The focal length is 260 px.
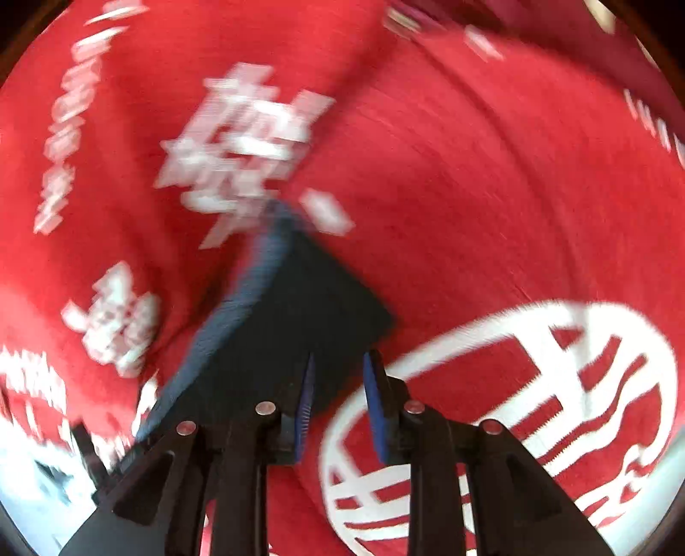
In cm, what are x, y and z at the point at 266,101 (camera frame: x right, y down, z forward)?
(-6.8, -18.3, 19.9)

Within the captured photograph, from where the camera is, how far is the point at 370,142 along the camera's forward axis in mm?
217

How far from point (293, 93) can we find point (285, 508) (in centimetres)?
47.1

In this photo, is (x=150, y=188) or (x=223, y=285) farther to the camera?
(x=223, y=285)

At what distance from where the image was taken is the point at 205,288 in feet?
1.03

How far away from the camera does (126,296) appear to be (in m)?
0.27

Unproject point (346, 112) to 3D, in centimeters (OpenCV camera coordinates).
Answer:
(0.9, -18.5, 22.8)

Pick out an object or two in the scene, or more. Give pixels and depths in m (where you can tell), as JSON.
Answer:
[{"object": "round white emblem", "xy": [534, 385]}, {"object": "pale floor", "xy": [26, 483]}, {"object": "red blanket", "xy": [492, 192], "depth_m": 0.157}, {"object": "pants", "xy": [300, 307], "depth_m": 0.246}]

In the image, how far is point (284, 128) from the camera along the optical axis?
222 mm

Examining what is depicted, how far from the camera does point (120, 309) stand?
27.9 cm

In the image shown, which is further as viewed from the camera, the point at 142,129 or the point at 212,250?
the point at 212,250

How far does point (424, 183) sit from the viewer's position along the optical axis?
0.18m

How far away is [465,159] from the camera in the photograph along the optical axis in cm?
16.7

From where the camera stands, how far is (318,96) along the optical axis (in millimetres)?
211

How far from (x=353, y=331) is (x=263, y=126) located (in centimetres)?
21.3

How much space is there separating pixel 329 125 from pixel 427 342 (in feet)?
0.74

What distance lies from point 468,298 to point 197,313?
342 mm

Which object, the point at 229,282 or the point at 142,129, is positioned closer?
the point at 142,129
